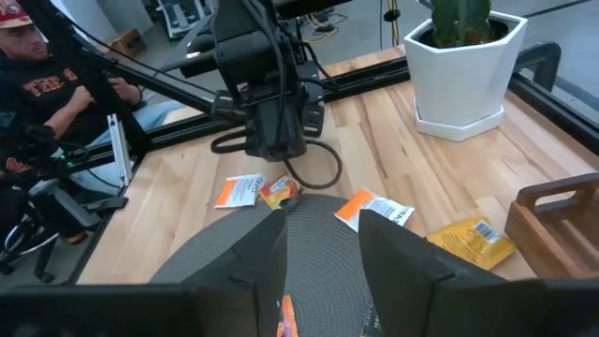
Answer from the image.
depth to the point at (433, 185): 15.7 in
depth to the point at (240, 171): 21.2 in
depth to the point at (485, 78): 14.9 in
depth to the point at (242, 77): 13.2 in
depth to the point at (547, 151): 15.3 in
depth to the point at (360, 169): 18.1 in
